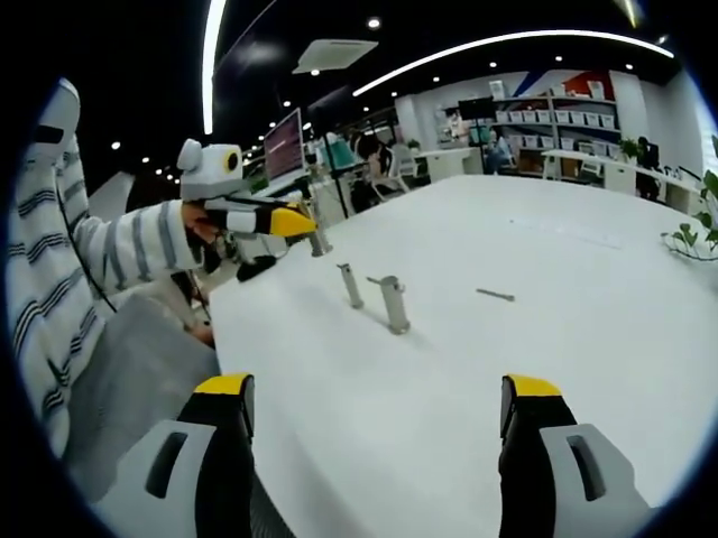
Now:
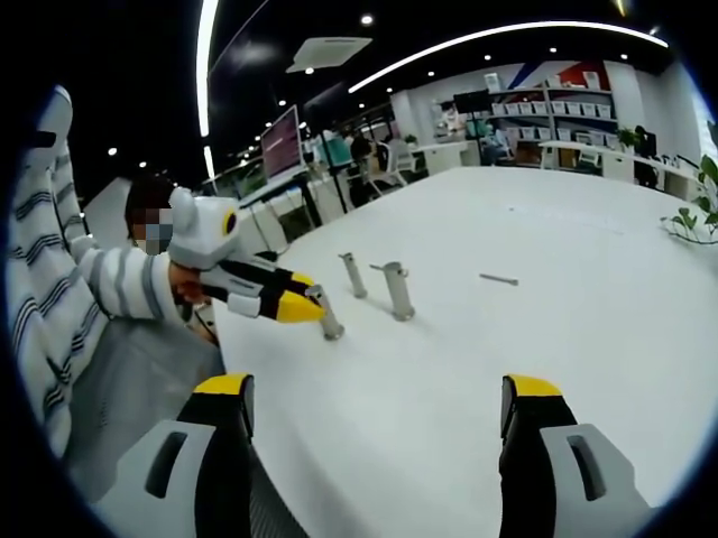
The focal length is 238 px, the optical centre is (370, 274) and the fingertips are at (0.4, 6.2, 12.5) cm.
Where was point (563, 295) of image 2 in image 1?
[560, 311]
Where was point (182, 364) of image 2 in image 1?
[178, 367]
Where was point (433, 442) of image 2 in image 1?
[426, 452]
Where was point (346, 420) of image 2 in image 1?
[341, 428]
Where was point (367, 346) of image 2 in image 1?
[363, 356]
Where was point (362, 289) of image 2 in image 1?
[359, 300]
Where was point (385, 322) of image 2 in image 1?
[381, 334]
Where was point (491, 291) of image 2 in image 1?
[488, 305]
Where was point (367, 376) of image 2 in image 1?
[362, 386]
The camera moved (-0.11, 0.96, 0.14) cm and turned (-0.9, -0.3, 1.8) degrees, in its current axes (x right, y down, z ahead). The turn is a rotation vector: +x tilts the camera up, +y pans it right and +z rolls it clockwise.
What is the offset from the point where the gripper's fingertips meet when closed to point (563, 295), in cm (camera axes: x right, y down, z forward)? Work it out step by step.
In image 1: (560, 311)
Lens distortion: too large to triangulate
Depth by eye ≈ 20.7 cm
Right of the camera ≈ 22.2 cm
Down from the camera ≈ 2.4 cm
From the fingertips = (right, down, depth) - fingertips = (22.2, 2.4, 20.7) - (0.4, 6.2, 12.5) = (21.8, -3.8, 8.2) cm
If I closed now, would that point be between the fingertips? no
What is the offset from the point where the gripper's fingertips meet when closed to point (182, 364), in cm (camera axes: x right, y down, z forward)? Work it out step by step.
In image 1: (178, 367)
Lens distortion: too large to triangulate
Depth by eye ≈ 21.6 cm
Right of the camera ≈ -24.0 cm
Down from the camera ≈ 11.6 cm
From the fingertips = (right, down, depth) - fingertips = (-24.0, 11.6, 21.6) - (0.4, 6.2, 12.5) = (-24.4, 5.4, 9.1) cm
If I closed now, would that point be between the fingertips? no
